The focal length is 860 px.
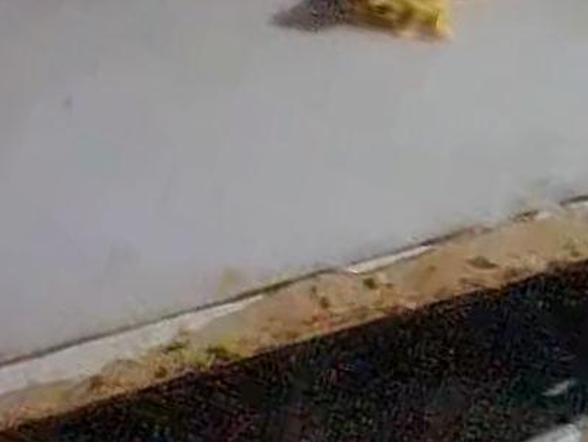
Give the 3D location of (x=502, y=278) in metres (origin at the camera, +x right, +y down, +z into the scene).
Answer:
(0.133, 0.037, 0.536)

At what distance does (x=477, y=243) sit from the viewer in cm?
54.6

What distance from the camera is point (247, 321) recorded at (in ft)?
1.68

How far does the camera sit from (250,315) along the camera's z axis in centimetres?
51.5

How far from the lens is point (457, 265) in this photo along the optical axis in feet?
1.77

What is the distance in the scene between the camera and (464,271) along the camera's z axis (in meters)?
0.54

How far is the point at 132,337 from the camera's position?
507 mm

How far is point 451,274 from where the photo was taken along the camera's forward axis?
1.755ft

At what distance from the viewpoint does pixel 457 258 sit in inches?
21.30

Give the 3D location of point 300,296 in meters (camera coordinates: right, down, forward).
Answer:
(0.004, 0.046, 0.524)

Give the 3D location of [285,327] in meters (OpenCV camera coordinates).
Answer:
(-0.004, 0.064, 0.514)

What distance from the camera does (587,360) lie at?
1.35 m
